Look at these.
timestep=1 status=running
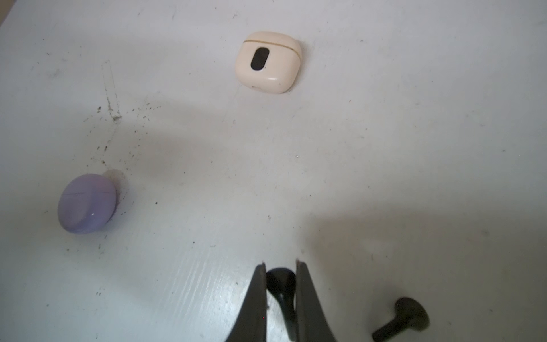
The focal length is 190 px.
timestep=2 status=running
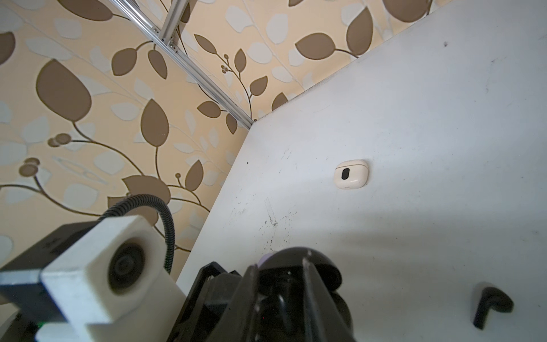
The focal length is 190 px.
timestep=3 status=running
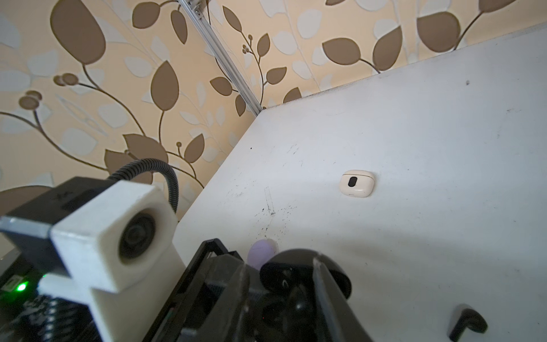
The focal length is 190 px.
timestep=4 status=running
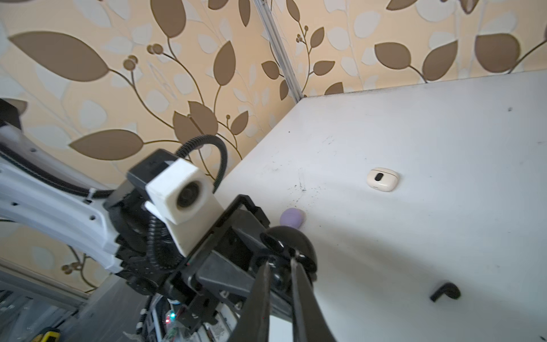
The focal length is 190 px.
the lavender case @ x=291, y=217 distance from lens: 15.9 inches
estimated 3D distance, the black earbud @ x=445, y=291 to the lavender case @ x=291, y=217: 9.8 inches
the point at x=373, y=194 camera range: 14.8 inches
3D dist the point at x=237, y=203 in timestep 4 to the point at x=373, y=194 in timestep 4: 11.2 inches
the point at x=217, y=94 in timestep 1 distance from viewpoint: 7.1 inches
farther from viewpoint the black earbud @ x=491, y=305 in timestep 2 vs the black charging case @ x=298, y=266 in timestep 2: The black earbud
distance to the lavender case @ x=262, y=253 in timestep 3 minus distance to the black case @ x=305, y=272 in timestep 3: 8.8 inches
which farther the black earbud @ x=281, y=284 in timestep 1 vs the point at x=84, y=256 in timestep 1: The point at x=84, y=256 in timestep 1
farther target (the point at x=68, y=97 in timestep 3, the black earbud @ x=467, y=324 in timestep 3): The point at x=68, y=97 in timestep 3
